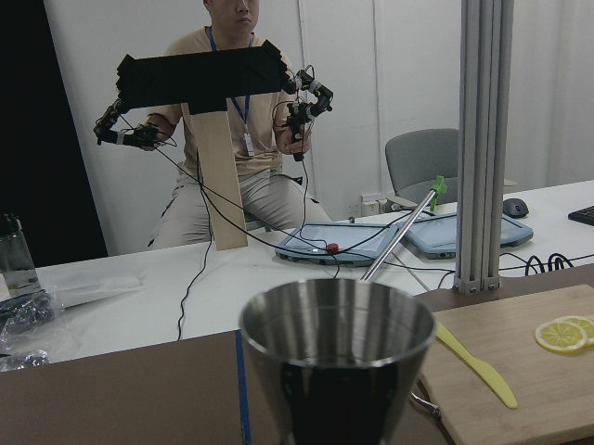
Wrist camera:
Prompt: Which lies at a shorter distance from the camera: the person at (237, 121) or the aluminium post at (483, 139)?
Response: The aluminium post.

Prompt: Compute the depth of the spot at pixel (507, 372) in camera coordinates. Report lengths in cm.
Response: About 50.5 centimetres.

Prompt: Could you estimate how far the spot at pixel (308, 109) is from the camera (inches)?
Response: About 48.7 inches.

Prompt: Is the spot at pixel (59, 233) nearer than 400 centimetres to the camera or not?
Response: Yes.

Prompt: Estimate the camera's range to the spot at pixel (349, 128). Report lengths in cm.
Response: About 258.1 centimetres.

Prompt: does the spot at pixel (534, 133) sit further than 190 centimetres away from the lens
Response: Yes.

